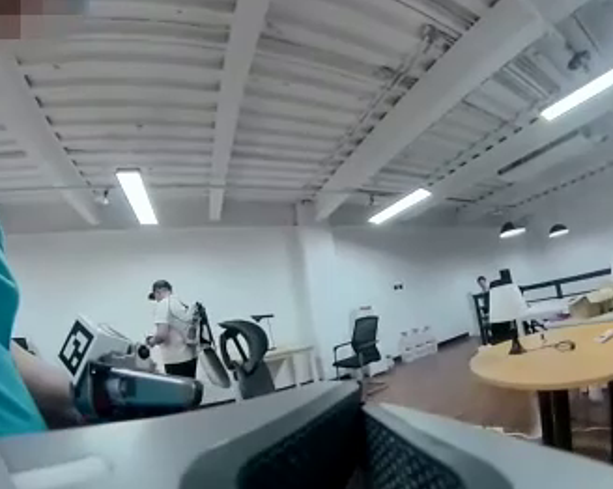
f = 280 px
How far back from the lens is the spot at pixel (327, 419) in cm? Reply in plain English. Measured from the camera, the spot at pixel (327, 419) is 8.5 centimetres away.
Please compute the straight-line distance between the spot at pixel (327, 419) and the spot at pixel (387, 460). Answer in cm. Reply in plain English. The spot at pixel (327, 419) and the spot at pixel (387, 460) sit about 2.4 centimetres from each other.
Can you tell how far the spot at pixel (402, 458) is from the camera in cm? Reply in plain English. The distance from the camera to the spot at pixel (402, 458) is 7.0 centimetres.
what is distance between the spot at pixel (389, 476) and the spot at pixel (378, 473)
Answer in cm. Reply in plain English. Taking depth into account, the spot at pixel (389, 476) and the spot at pixel (378, 473) are 0.8 centimetres apart.
Tell me how far into the scene the spot at pixel (292, 443) sits, measured from the camera. Answer in cm. Reply in plain English. From the viewpoint of this photo, the spot at pixel (292, 443) is 7.2 centimetres away.
